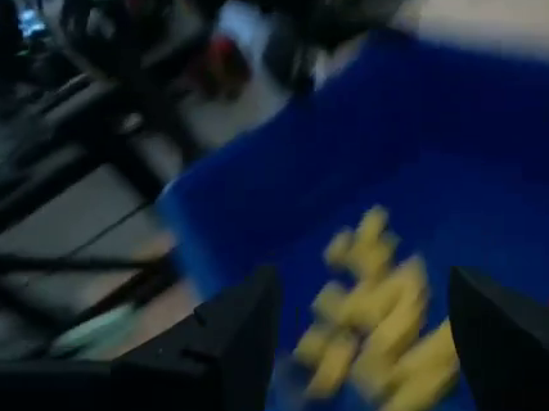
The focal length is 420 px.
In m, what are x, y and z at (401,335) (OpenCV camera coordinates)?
(0.143, 0.147, 0.454)

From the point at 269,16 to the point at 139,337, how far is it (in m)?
0.558

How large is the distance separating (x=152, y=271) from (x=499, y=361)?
754mm

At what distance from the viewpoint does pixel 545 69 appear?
15.78 inches

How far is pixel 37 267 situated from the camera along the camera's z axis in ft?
2.234

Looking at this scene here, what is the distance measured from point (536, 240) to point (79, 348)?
71.7 cm

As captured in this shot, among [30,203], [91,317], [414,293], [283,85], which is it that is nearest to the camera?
[283,85]

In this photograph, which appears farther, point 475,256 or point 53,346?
point 53,346

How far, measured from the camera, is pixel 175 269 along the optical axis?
78.2 centimetres

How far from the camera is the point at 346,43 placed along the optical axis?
0.340 metres

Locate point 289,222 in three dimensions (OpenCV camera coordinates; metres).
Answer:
(0.026, 0.027, 0.653)

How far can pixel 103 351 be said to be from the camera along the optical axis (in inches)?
28.48

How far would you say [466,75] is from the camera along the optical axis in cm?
51.7

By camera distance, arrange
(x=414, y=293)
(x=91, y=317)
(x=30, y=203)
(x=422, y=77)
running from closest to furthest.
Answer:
(x=414, y=293) < (x=422, y=77) < (x=91, y=317) < (x=30, y=203)

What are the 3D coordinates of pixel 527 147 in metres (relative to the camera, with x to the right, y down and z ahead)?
(0.317, -0.074, 0.490)

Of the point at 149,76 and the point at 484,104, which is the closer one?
the point at 484,104

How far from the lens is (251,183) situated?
0.603m

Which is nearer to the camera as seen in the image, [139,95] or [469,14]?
[139,95]

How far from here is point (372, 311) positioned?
19.47 inches

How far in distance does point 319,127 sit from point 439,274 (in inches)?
10.26

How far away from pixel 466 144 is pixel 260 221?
0.333m

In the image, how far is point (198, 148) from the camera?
27.67 inches

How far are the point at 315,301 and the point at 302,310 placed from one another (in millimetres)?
43
